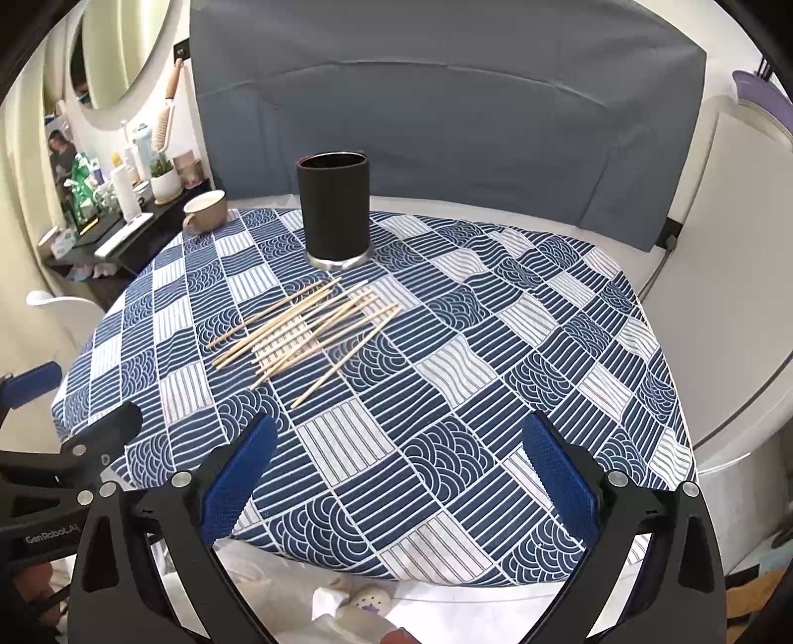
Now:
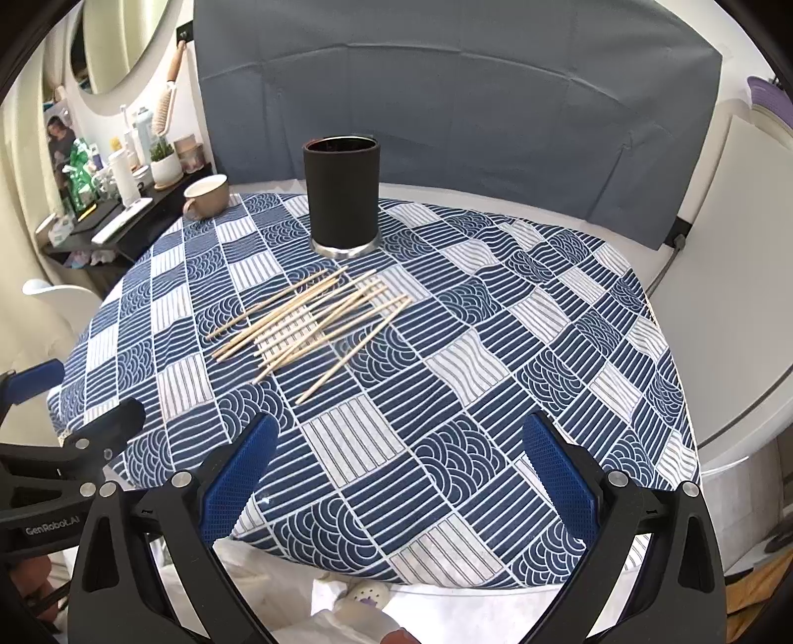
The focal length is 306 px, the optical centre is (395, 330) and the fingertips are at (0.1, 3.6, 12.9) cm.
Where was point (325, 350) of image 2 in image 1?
[319, 357]
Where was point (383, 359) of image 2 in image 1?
[374, 365]
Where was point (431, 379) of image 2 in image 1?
[420, 382]
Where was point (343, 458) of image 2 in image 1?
[335, 459]
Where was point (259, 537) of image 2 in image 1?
[255, 534]
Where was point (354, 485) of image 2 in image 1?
[346, 484]
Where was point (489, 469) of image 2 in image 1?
[477, 468]
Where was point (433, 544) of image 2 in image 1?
[423, 541]
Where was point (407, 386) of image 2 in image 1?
[397, 390]
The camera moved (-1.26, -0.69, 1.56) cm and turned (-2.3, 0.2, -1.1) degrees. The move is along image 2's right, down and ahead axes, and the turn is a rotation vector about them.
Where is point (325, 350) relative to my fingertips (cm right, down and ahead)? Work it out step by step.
In image 1: (319, 357)
Lens distortion: small
Without the rotation = (319, 357) rotated by (2.3, -0.2, 1.1) degrees = (318, 343)
Disparity in x = 318 − 325 = -7 px, too small to triangulate
Depth by eye ≈ 33.8 cm
Right of the camera ≈ -7.9 cm
Down from the camera ≈ 2.3 cm
Offset = (right, down, depth) − fingertips = (-7.9, 2.3, 33.8) − (0.1, 3.6, 12.9) = (-8.0, -1.3, 20.9) cm
Between the fingers? no
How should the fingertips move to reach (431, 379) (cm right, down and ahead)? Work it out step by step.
In image 1: (420, 382)
Lens distortion: small
Without the rotation = (420, 382) rotated by (2.3, -0.2, 1.1) degrees = (418, 370)
Disparity in x = 418 − 431 = -13 px
Pixels from centre = 418 − 395 = 23 px
Depth = (focal length × move right − pixels from centre × move ahead) ÷ disparity = (306 × (-1.26) − 23 × 1.56) ÷ (-13) = (-385.56 − 35.88) ÷ (-13) = -421.44 ÷ (-13) = 32.4 cm
Right of the camera = (x − centre x) × depth ÷ focal length = (431 − 395) × 32.4 ÷ 306 = 3.8 cm
Down from the camera = (y − centre y) × depth ÷ focal length = (379 − 330) × 32.4 ÷ 306 = 5.2 cm
Offset = (right, down, depth) − fingertips = (3.8, 5.2, 32.4) − (0.1, 3.6, 12.9) = (3.7, 1.6, 19.5) cm
Between the fingers? no
